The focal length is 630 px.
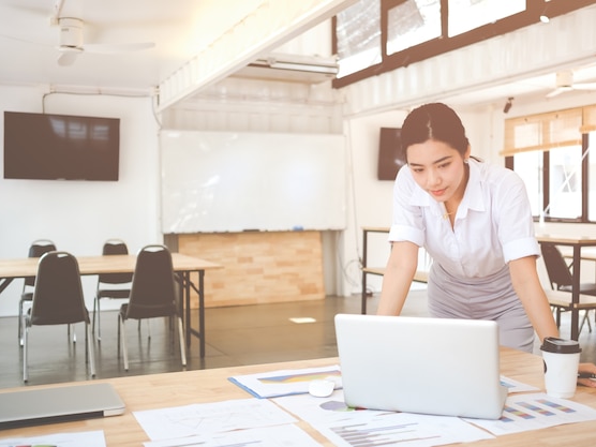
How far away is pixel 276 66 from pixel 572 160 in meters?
4.30

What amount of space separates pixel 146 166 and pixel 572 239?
5.48 metres

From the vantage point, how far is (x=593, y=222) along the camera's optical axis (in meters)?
8.27

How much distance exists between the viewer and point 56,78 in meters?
7.59

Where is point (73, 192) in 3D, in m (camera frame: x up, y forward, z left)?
(0.39, 8.01, 2.82)

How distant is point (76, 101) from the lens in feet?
26.3

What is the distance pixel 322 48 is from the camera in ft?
28.8

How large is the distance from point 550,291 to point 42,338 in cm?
482

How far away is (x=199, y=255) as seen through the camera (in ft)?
27.2

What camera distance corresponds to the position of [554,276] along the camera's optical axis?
238 inches

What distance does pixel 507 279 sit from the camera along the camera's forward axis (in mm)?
2144

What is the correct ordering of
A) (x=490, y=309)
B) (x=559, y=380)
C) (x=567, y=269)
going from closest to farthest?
(x=559, y=380)
(x=490, y=309)
(x=567, y=269)

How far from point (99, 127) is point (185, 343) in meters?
3.41

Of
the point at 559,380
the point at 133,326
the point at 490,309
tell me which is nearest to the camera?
the point at 559,380

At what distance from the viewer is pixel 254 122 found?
8761 mm

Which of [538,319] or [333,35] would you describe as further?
[333,35]

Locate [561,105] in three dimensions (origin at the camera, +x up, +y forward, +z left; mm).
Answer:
(1615, 8636, -3605)

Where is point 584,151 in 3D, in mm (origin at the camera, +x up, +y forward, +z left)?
(962, 8444, -3843)

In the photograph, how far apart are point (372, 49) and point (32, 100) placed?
4.22 m

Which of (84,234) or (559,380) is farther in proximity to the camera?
(84,234)

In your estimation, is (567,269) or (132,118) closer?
(567,269)

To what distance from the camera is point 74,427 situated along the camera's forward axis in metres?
1.30

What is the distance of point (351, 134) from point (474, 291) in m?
7.30
